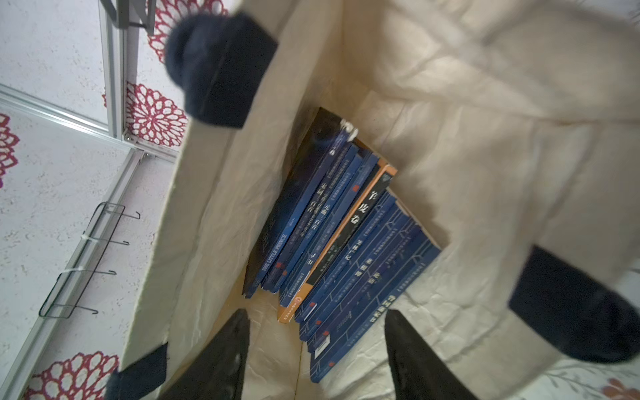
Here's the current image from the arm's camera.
Work out how far left or right the orange-edged book @ 291,310 is from the claw. (Unit: centimeters) Roughly is fine. -> left 3
